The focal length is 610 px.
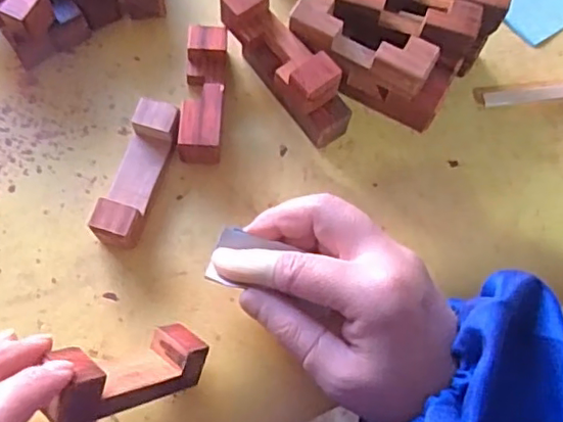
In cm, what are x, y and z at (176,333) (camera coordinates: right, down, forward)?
(-4.9, 5.7, 28.0)

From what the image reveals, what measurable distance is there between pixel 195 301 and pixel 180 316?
0.034ft

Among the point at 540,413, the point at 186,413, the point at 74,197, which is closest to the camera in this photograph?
the point at 540,413

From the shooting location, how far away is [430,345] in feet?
0.84

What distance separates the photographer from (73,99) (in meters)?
0.34

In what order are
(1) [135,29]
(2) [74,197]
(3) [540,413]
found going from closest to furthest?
1. (3) [540,413]
2. (2) [74,197]
3. (1) [135,29]

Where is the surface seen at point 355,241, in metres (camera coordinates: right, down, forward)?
(0.032, 0.013, 0.273)

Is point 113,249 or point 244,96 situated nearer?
point 113,249

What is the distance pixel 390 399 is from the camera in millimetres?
256

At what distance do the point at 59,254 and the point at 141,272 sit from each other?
0.04m

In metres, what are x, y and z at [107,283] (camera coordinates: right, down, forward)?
(-0.089, 0.037, 0.308)

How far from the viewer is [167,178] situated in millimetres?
327

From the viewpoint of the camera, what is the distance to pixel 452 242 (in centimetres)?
32.5

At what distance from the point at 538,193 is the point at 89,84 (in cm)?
25.7

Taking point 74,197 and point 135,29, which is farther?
point 135,29

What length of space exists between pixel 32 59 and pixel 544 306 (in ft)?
0.96

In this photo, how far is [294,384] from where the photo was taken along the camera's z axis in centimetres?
30.2

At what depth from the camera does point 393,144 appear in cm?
34.2

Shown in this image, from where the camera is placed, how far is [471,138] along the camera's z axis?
0.34 m

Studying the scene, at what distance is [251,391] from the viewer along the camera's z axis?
0.974ft

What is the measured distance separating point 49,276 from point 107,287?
0.103ft

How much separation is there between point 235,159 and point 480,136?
136 millimetres
